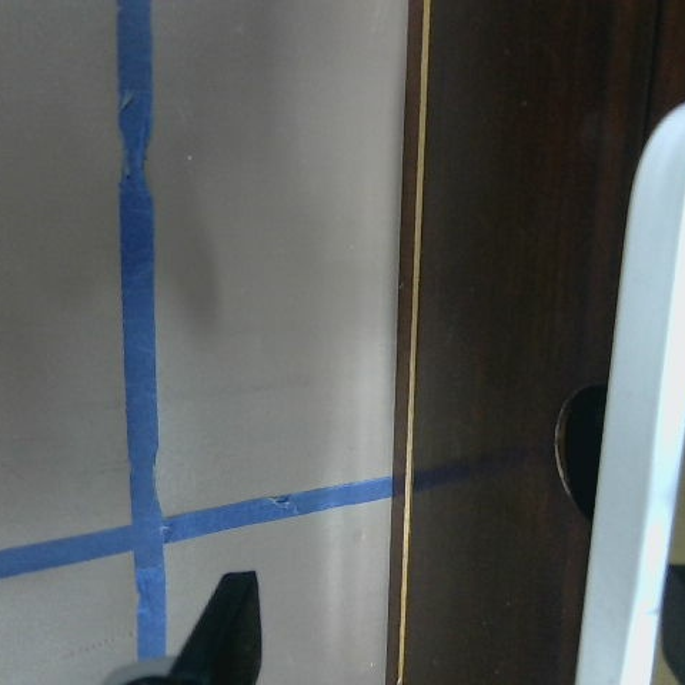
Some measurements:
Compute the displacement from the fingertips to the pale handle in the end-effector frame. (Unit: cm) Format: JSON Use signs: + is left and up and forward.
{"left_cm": -3.1, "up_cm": 5.3, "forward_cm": -4.2}

